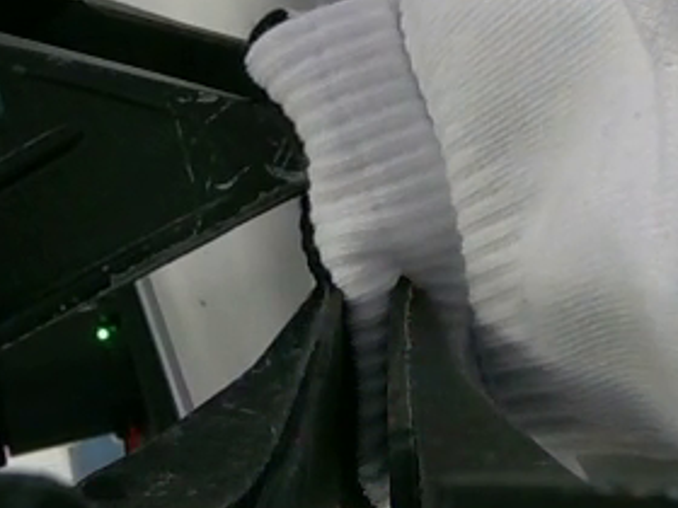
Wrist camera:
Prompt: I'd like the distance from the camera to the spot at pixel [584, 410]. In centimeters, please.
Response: Close to 12.3 centimeters.

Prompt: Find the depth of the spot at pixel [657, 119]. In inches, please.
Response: Roughly 3.9 inches.

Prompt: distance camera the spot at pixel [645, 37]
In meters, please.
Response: The spot at pixel [645, 37] sits about 0.097 meters away.

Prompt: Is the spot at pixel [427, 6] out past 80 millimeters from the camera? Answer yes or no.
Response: yes

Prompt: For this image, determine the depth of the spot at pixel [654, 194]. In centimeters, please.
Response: Its depth is about 10.0 centimeters.

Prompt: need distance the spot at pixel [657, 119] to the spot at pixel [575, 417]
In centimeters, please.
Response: It's about 4.5 centimeters.

